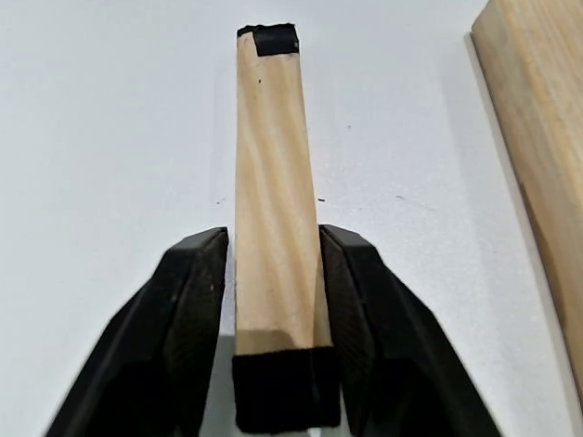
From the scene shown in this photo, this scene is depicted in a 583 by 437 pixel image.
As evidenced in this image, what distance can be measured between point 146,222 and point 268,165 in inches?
2.15

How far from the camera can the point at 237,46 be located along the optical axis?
12.0 cm

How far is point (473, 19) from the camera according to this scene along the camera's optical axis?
0.140 m

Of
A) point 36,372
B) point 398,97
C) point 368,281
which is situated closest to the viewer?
point 368,281

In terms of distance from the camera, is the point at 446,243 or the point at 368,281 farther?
the point at 446,243

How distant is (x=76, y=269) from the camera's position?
0.105m

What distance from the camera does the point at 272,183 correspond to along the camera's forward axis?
96mm

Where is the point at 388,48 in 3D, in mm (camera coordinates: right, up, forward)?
(45, 79, 135)

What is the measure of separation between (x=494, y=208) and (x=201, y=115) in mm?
126

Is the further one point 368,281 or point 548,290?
point 548,290

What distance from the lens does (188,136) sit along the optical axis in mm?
122

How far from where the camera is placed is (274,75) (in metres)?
0.113

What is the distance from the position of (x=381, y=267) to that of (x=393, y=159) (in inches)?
2.56

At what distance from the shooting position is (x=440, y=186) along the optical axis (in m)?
0.113

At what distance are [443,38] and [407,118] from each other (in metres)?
0.050

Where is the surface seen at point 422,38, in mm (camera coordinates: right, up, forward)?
(62, 85, 137)

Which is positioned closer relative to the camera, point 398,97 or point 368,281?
point 368,281

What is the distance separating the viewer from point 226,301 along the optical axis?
0.105 meters

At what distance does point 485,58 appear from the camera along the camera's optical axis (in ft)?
0.423

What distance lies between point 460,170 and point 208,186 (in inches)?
4.05

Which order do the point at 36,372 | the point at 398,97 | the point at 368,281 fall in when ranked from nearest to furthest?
the point at 368,281 < the point at 36,372 < the point at 398,97

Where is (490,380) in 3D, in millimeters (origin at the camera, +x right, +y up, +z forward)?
(63, -52, 88)

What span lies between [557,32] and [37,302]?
0.224 meters
